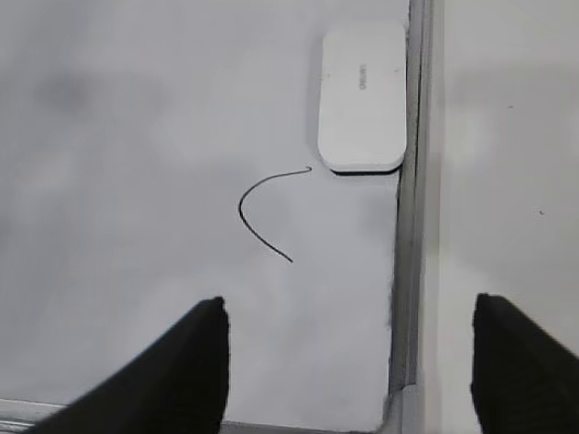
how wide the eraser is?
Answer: I'd say 6.2 cm.
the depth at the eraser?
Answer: About 39.0 cm from the camera.
